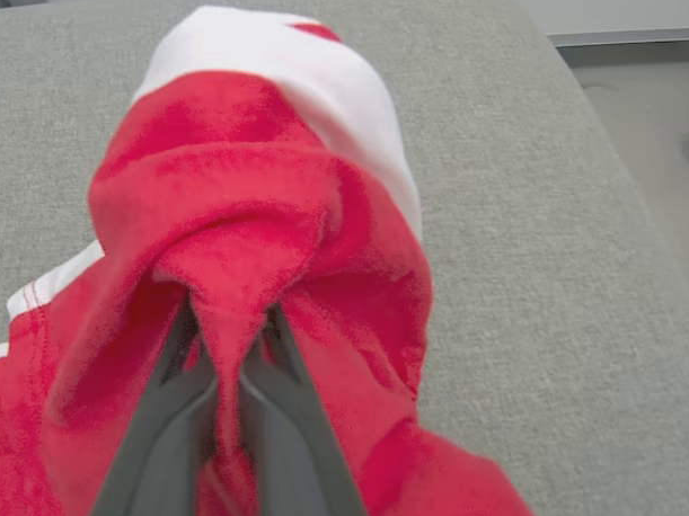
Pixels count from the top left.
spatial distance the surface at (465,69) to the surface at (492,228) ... 0.106 m.
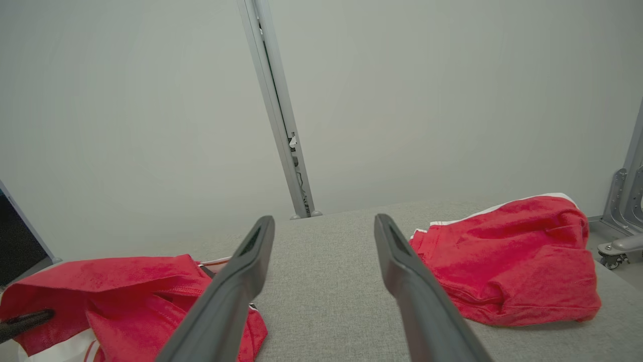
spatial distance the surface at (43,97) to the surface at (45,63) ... 0.097 m.
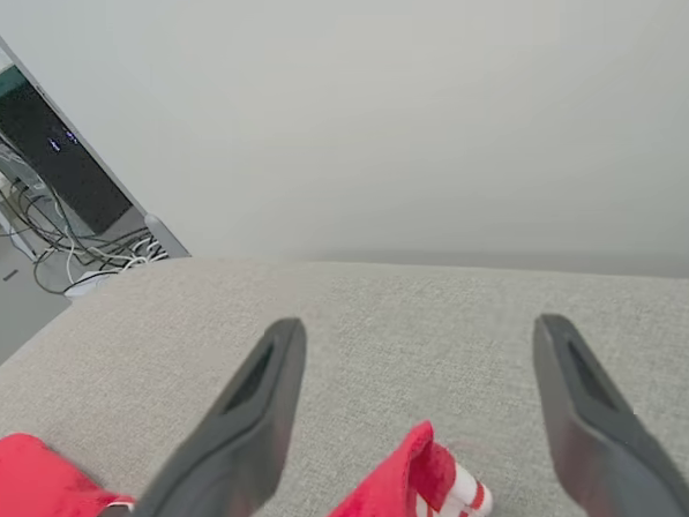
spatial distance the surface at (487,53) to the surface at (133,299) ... 0.400 m.
